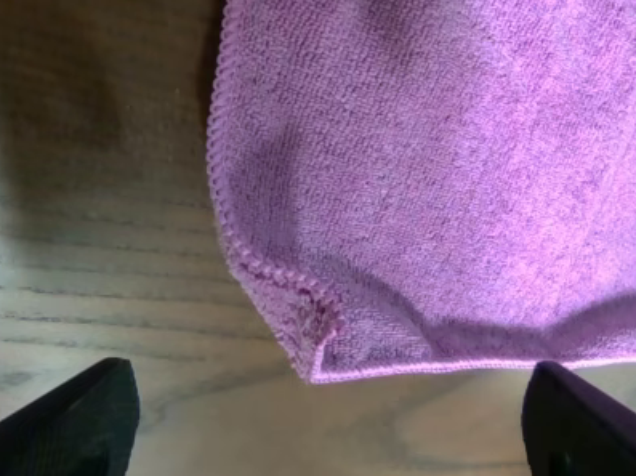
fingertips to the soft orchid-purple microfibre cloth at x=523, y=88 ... 0.071 meters right; 0.027 meters up; 0.114 meters forward
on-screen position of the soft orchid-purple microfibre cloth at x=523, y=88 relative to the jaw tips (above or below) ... above
